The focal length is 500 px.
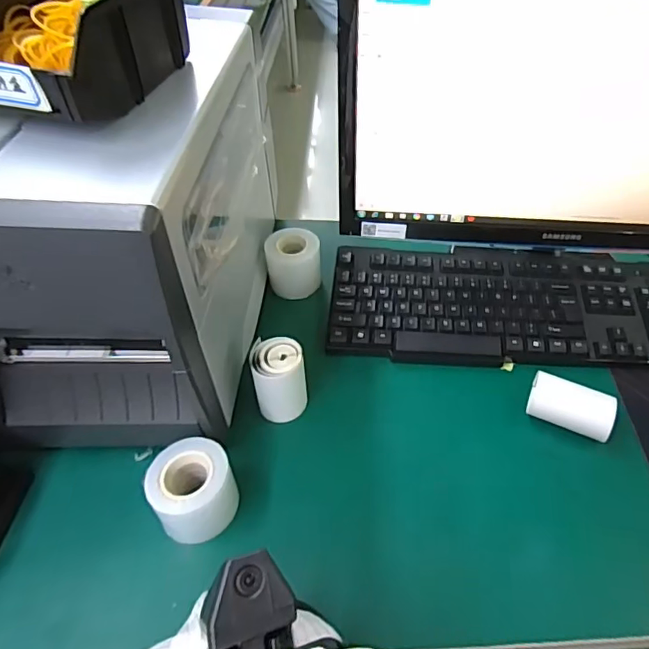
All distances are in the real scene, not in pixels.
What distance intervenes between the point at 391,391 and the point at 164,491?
0.729ft

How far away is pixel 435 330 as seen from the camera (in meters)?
0.547

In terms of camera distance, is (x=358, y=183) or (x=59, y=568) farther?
(x=358, y=183)

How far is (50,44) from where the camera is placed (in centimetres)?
35.7

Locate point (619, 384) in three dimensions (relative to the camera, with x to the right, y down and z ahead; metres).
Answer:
(0.323, 0.065, 0.515)

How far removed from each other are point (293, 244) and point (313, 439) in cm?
22.6

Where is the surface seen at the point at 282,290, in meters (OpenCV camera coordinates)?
(-0.045, -0.045, 0.614)

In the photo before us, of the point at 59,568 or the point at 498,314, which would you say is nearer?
the point at 59,568

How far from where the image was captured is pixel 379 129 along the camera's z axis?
485 millimetres

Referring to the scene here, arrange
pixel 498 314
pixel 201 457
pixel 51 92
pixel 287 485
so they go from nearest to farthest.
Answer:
pixel 51 92 → pixel 201 457 → pixel 287 485 → pixel 498 314

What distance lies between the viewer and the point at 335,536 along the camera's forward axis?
0.456 m

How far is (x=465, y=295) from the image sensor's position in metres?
0.563

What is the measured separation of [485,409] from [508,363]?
0.063 metres

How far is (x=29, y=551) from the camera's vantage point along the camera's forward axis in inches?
18.31

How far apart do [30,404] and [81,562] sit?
0.428 ft

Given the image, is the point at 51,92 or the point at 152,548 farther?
the point at 152,548

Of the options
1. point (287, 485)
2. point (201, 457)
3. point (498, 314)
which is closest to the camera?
point (201, 457)

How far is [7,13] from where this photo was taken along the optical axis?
1.225ft

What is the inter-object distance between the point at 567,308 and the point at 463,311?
0.399 feet

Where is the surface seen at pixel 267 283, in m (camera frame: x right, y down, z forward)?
(-0.063, -0.053, 0.622)

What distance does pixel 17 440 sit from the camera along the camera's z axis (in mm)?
496

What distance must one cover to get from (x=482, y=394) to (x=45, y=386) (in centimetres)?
38.9

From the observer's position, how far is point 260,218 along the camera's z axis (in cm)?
60.3
